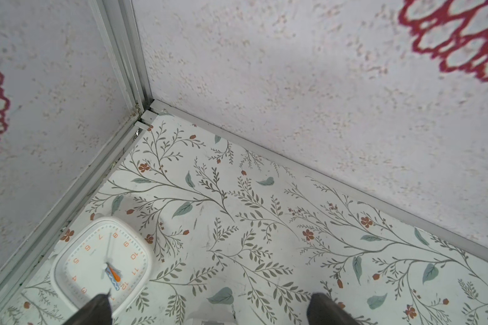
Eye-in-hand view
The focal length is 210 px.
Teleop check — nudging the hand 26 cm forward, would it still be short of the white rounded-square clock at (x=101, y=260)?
No.
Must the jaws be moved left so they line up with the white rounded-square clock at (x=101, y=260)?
Yes.
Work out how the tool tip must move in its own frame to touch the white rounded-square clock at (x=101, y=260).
Left by 12.7 cm; down by 8.8 cm; forward by 11.2 cm.
